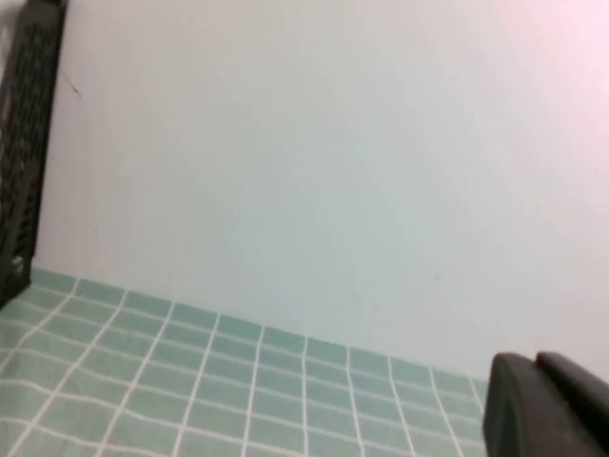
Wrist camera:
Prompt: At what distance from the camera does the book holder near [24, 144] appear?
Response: 47.9 centimeters

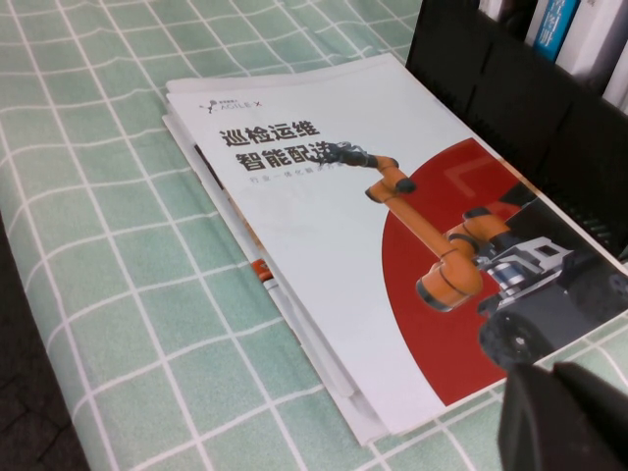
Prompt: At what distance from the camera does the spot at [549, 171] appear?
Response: 44.8 centimeters

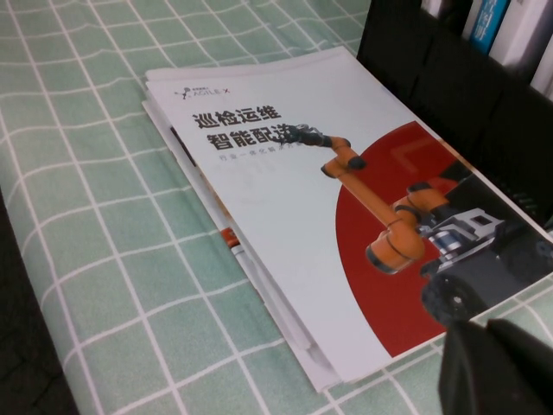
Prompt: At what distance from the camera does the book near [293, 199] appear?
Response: 40.1 centimeters

